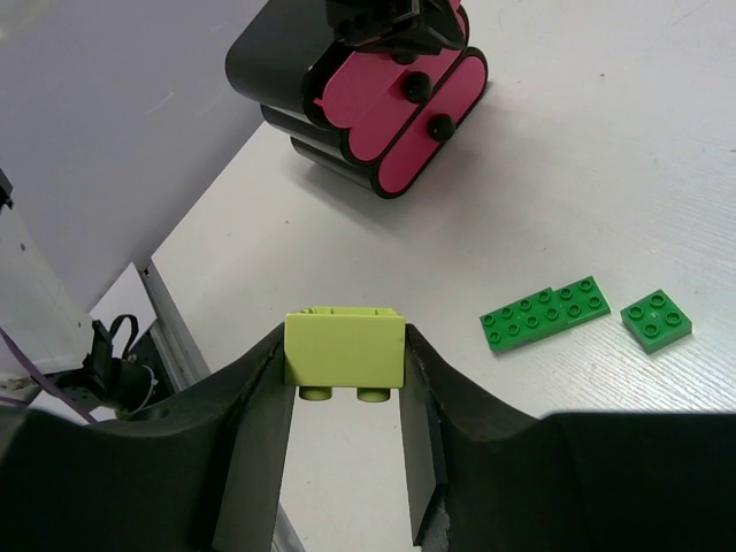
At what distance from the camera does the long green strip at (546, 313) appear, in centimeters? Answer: 35.4
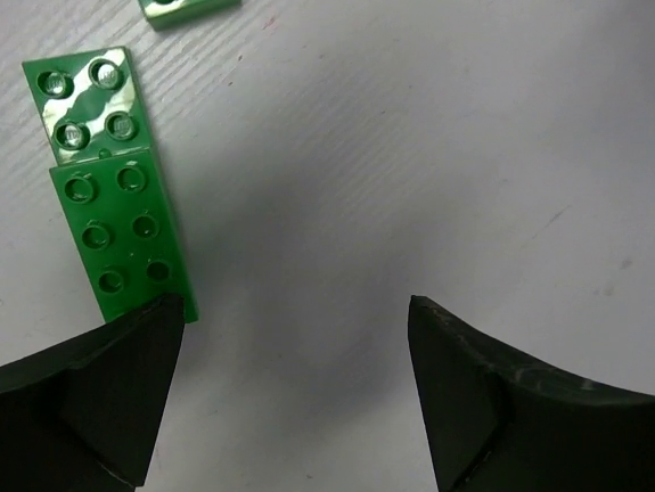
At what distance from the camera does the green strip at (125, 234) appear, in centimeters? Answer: 14.5
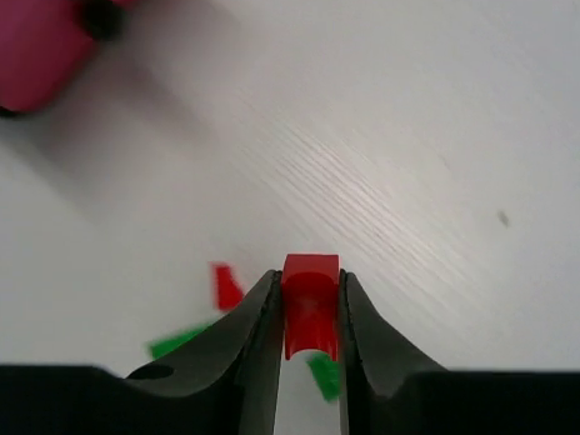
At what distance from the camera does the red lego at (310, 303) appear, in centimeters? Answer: 13.5
